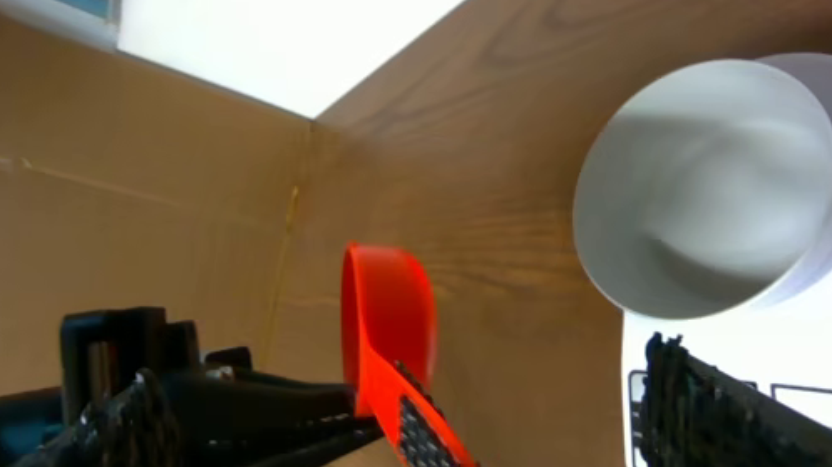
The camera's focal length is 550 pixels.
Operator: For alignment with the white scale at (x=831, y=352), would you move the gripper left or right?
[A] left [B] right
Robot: B
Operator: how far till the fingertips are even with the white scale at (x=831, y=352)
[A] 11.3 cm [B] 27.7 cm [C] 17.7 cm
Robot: A
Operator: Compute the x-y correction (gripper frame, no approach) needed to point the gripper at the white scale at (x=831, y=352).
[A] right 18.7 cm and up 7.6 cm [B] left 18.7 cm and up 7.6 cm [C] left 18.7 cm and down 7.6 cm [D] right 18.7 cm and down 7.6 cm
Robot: D
